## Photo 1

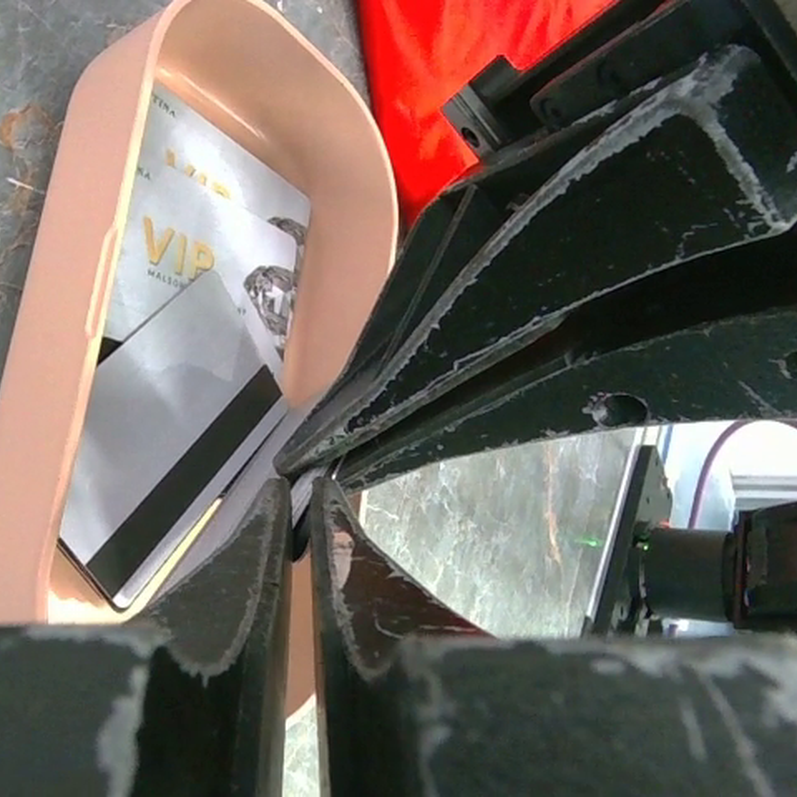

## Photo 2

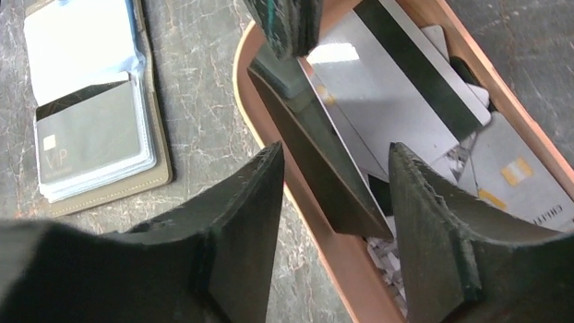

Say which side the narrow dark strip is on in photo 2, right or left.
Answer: right
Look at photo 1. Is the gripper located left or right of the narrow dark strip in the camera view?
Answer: right
